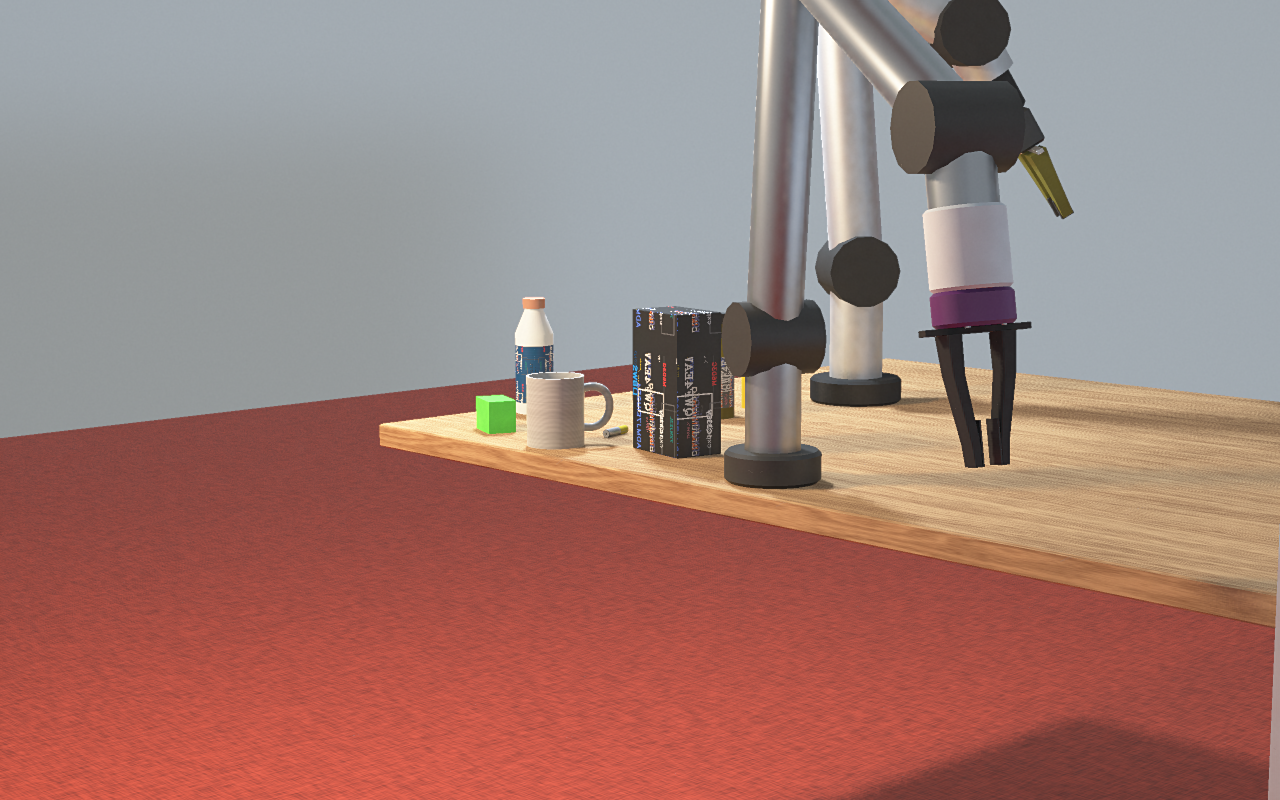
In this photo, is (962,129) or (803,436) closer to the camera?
(962,129)

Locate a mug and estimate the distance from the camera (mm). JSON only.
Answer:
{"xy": [560, 409], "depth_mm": 2330}

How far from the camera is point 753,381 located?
2090 mm

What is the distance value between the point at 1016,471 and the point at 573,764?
1349 mm

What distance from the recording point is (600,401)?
8.982 ft

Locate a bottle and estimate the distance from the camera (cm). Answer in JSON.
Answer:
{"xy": [532, 347], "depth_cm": 260.3}

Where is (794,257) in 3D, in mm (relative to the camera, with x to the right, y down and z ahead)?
(164, -151, 2057)

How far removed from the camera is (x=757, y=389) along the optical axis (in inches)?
82.18

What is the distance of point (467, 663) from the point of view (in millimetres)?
3911

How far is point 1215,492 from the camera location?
2048mm

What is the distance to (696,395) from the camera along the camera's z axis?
2.27 meters

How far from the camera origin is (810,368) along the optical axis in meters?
2.10

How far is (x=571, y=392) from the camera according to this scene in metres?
2.33

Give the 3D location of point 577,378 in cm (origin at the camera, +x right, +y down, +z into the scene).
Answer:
(-7.5, -2.6, 233.8)

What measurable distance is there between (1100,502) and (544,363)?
0.87 metres

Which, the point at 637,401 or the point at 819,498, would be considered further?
the point at 637,401

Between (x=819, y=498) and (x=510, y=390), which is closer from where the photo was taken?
(x=819, y=498)

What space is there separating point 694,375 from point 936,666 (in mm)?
1785

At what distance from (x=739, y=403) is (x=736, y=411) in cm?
7.6
